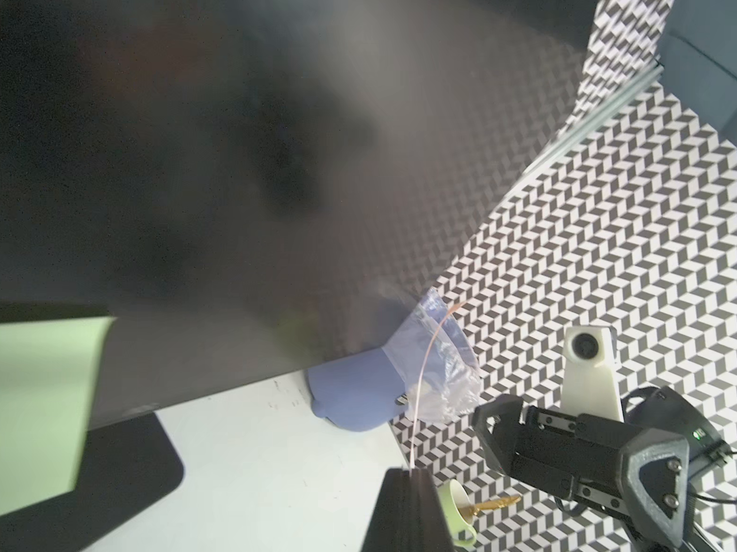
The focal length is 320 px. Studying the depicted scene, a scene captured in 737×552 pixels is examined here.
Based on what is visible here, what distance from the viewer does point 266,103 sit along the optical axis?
112mm

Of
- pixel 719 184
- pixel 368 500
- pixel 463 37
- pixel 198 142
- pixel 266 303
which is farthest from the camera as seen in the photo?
pixel 719 184

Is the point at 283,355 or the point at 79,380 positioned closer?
the point at 79,380

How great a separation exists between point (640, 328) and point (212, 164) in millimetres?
843

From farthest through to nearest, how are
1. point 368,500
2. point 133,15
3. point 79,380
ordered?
point 368,500, point 79,380, point 133,15

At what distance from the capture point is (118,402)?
0.16m

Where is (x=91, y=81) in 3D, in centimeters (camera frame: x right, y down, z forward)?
(-6.6, -4.3, 8.0)

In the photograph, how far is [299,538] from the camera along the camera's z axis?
15.83 inches

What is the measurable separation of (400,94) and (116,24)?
0.340ft

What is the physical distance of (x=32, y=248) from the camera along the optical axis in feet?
0.30

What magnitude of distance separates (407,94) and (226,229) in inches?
3.91

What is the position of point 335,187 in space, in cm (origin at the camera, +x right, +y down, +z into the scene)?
(-1.6, -4.1, 15.9)

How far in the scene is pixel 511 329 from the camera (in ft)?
2.50

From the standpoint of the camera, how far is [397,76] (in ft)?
0.46

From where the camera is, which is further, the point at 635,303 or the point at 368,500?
the point at 635,303

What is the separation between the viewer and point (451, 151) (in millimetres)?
203

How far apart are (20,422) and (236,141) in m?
0.12

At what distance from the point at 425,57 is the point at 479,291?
2.394 feet

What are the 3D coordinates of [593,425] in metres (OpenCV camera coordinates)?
(0.179, 0.112, 0.241)

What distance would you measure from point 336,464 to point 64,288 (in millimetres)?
525

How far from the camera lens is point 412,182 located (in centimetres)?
19.7

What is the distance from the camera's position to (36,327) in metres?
0.11

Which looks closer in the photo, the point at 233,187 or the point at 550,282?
the point at 233,187
